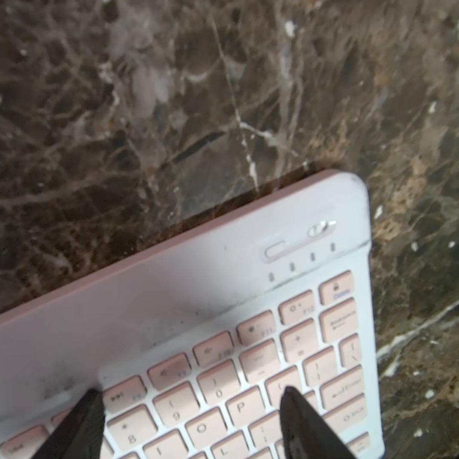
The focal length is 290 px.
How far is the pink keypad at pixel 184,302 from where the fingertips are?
3.2 centimeters in a straight line.
